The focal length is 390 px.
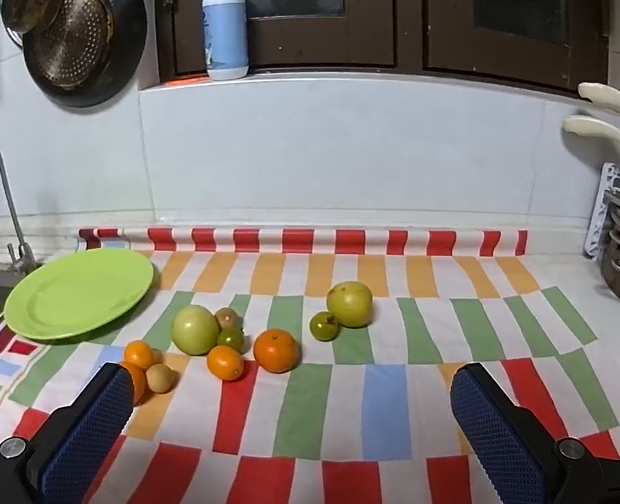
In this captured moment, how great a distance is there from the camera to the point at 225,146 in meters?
0.52

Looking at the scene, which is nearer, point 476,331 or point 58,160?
point 476,331

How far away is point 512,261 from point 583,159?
0.694ft

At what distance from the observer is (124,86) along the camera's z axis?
474 millimetres

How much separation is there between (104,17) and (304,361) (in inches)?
19.44

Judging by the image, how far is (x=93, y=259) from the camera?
1.690 ft

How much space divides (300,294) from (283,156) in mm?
193

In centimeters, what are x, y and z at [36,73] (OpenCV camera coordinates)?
(-40.9, -27.1, 42.5)

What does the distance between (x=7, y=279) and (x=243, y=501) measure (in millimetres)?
579

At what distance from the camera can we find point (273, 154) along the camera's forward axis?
521mm

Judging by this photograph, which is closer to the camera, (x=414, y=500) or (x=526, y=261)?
(x=414, y=500)

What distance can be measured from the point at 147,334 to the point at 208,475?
7.69 inches

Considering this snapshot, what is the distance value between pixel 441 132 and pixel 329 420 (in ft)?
1.30

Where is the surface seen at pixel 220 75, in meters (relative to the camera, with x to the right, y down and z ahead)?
(-0.121, -0.245, 0.483)

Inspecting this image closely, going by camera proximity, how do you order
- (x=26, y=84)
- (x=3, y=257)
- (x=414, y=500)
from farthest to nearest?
(x=3, y=257), (x=26, y=84), (x=414, y=500)

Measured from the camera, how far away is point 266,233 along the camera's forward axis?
21.46 inches

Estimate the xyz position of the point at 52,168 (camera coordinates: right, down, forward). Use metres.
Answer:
(-0.438, -0.143, 0.538)

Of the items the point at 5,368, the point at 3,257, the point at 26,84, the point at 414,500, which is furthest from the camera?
the point at 3,257

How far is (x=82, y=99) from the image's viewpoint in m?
0.46

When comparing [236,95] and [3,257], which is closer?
[236,95]

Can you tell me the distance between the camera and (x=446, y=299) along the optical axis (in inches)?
17.79

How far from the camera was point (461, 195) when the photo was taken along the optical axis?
53.3cm

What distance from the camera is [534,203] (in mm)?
530
